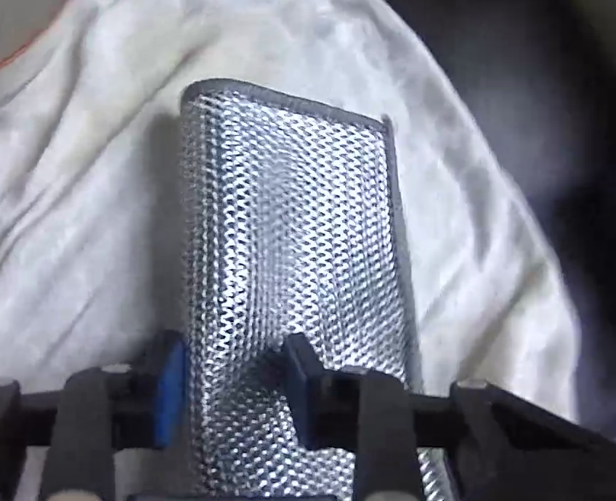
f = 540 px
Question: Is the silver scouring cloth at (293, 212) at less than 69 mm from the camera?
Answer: No

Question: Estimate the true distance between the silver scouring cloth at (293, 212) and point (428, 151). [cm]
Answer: Close to 8.9 cm.

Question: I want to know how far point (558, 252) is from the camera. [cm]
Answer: That's 23.8 cm.

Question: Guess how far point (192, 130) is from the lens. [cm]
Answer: The camera is 15.5 cm from point (192, 130).

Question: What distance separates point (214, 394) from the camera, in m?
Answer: I'd estimate 0.134 m.

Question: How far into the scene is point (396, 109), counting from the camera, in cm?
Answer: Looks like 22.2 cm.

